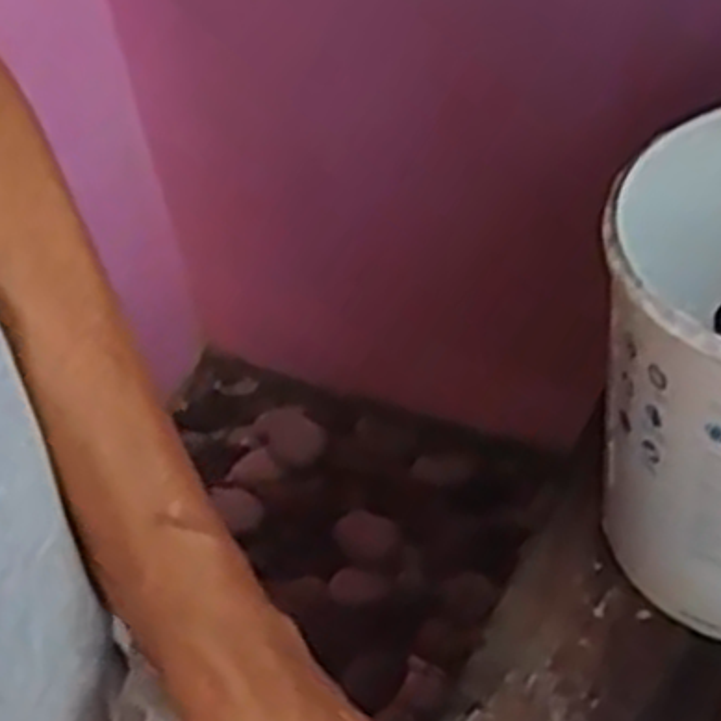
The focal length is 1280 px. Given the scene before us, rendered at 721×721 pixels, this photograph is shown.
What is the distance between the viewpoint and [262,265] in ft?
6.082

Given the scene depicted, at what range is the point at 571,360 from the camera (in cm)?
163.3

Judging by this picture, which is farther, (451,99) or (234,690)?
(451,99)

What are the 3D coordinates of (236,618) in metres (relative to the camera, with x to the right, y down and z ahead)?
(-0.032, 0.067, 0.332)

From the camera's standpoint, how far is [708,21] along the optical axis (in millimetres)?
1289

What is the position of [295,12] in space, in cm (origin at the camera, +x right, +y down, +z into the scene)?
(-7.5, -41.5, 161.7)

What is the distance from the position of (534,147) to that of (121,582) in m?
1.260

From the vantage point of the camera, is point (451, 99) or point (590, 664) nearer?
point (590, 664)

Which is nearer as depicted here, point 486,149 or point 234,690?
point 234,690

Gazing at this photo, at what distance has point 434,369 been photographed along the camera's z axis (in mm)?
1774

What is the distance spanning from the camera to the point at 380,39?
1576mm

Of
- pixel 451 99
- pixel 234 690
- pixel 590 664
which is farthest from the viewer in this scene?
pixel 451 99

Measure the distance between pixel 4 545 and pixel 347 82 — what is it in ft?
4.492

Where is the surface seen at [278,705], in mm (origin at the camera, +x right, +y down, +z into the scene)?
(-21, 89, 327)

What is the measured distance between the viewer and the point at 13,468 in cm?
33.4

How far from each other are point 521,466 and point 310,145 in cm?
50.0

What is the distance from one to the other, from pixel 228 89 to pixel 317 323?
1.108ft

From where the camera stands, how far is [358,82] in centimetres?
163.0

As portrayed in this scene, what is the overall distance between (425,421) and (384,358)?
4.15 inches

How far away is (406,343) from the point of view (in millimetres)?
1790

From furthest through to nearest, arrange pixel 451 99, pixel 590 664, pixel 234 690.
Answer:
pixel 451 99, pixel 590 664, pixel 234 690

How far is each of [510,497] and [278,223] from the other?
1.654 feet

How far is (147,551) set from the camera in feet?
1.090
